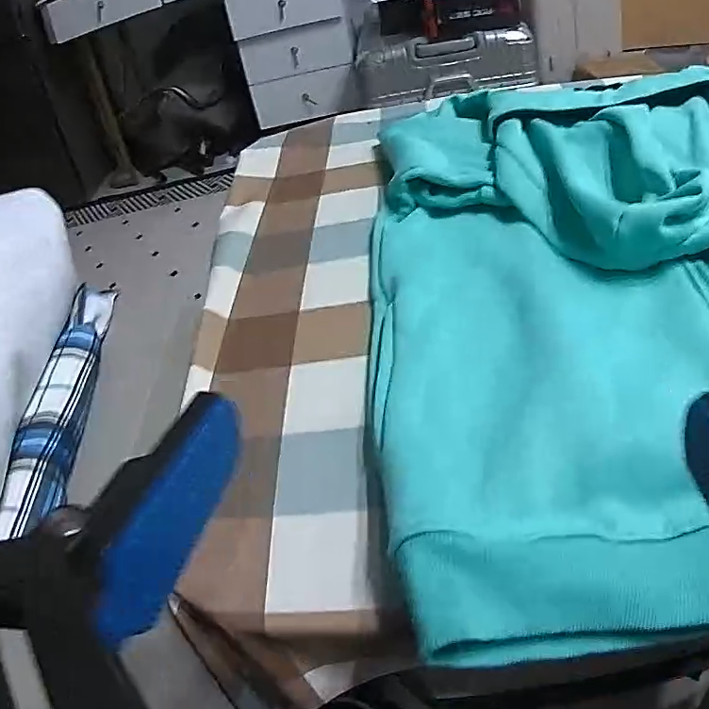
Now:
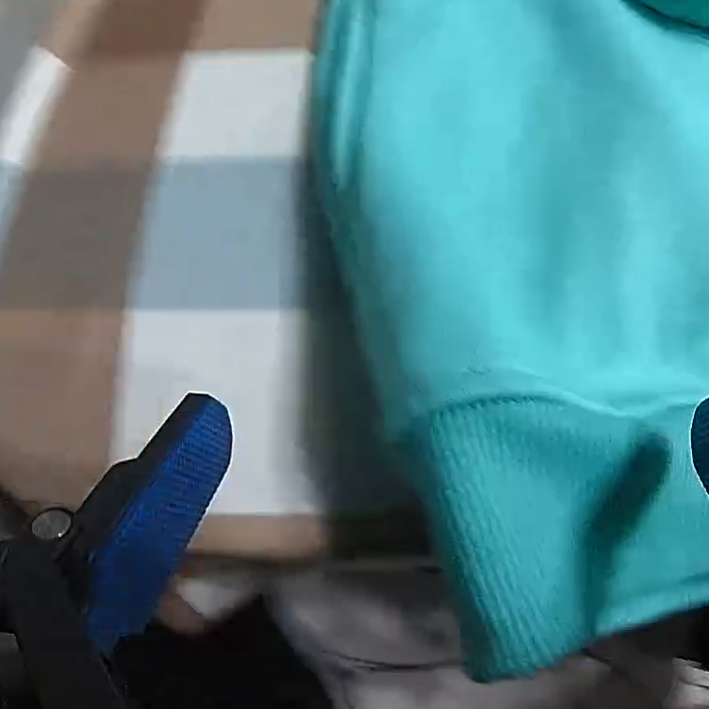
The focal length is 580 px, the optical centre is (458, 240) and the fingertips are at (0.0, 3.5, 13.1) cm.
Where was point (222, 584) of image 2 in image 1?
[334, 673]
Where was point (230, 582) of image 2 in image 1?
[339, 671]
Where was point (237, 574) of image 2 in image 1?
[343, 666]
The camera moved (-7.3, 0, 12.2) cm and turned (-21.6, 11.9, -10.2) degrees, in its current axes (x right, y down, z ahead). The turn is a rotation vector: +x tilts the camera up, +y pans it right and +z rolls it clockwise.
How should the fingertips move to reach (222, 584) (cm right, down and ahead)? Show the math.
Same point in image 1: (334, 673)
Lens distortion: too large to triangulate
Depth by eye ≈ 14.3 cm
Right of the camera ≈ -7.2 cm
Down from the camera ≈ 10.4 cm
Offset = (right, down, depth) − fingertips = (-7.2, 10.4, 14.3) − (0.0, 3.5, 13.1) = (-7.2, 6.9, 1.2) cm
If I closed now, would that point be between the fingertips? no
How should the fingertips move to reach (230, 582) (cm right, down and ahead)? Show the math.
Same point in image 1: (339, 671)
Lens distortion: too large to triangulate
Depth by eye ≈ 14.4 cm
Right of the camera ≈ -6.9 cm
Down from the camera ≈ 10.4 cm
Offset = (right, down, depth) − fingertips = (-6.9, 10.4, 14.4) − (0.0, 3.5, 13.1) = (-6.9, 6.9, 1.3) cm
If I closed now, would that point be between the fingertips? no
